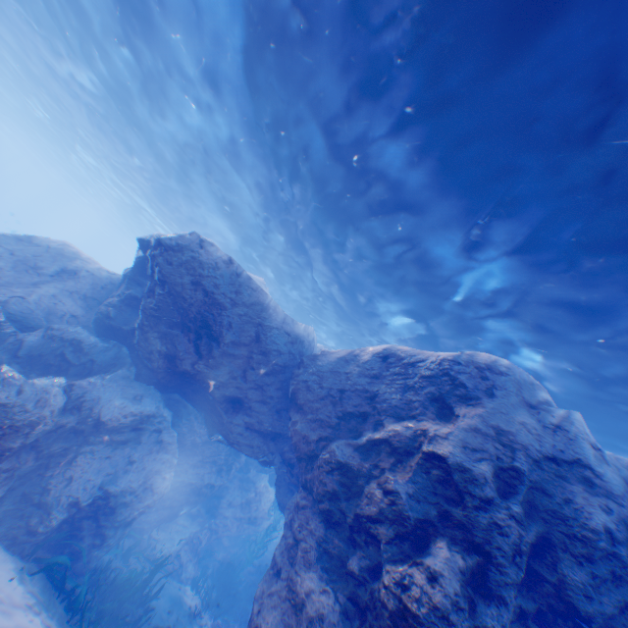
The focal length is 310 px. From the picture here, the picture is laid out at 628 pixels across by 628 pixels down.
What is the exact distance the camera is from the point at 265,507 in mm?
14828

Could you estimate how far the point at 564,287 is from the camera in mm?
7414

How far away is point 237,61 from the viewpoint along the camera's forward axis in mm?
8578

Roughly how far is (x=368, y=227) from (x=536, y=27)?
20.1 feet

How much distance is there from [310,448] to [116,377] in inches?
209

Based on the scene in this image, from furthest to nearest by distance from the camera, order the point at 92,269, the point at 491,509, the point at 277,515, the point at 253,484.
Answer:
the point at 277,515, the point at 253,484, the point at 92,269, the point at 491,509

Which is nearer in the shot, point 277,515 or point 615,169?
point 615,169

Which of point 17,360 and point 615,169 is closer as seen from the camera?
point 615,169

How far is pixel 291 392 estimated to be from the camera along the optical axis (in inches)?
317

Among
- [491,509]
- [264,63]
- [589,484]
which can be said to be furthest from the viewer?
[264,63]

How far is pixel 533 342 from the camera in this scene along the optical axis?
9.52 m

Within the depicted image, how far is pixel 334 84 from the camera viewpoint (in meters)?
7.27

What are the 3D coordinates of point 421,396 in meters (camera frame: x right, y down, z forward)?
(2.20, 1.69, 6.42)

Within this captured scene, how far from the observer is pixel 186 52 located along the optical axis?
9602 millimetres

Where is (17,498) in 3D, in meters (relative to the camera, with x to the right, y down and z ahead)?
(-6.06, 3.78, 6.41)

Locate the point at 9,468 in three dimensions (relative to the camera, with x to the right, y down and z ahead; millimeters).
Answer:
(-5871, 2978, 6051)

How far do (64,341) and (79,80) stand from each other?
16526 millimetres

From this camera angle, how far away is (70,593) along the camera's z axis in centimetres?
656

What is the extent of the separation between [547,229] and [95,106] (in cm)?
2271

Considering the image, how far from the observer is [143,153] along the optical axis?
60.5 ft

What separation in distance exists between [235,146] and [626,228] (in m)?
11.6

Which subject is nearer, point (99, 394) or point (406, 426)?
point (406, 426)

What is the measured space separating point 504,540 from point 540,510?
3.18ft
